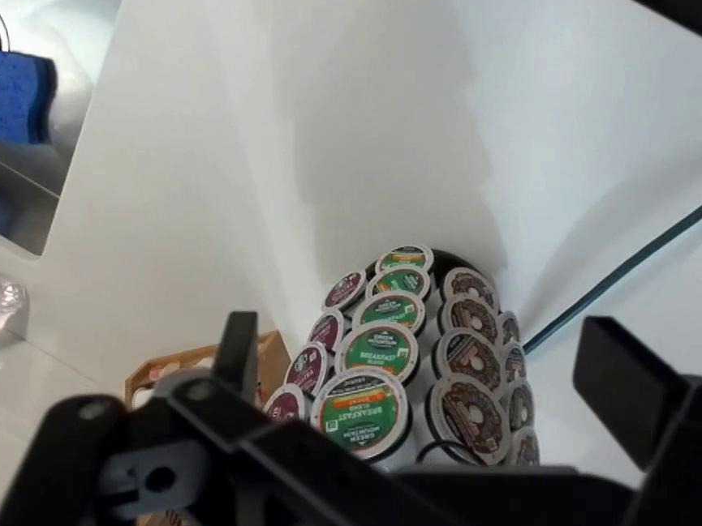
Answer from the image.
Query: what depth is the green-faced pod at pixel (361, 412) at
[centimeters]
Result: About 35.7 cm.
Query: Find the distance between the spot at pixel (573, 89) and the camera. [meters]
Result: About 0.495 m.
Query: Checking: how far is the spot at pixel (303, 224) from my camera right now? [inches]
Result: About 22.4 in.
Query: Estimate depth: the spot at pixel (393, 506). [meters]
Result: About 0.077 m.
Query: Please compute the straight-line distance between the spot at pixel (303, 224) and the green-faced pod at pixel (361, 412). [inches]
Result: About 10.0 in.
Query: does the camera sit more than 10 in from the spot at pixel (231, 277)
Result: Yep.
